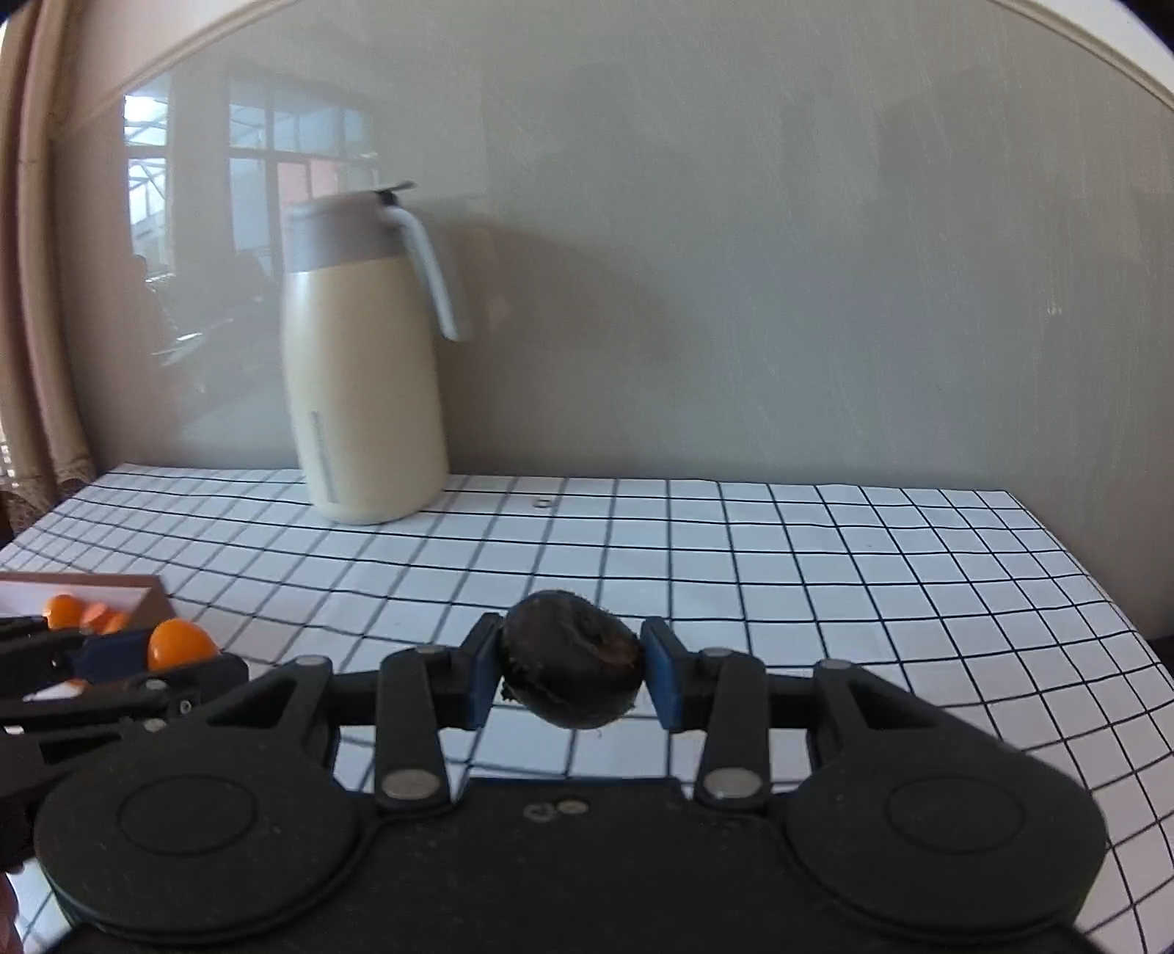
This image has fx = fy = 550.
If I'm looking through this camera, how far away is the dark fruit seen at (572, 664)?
0.118 m
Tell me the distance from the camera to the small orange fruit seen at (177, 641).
0.156 m
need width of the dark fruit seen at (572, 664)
0.035 m
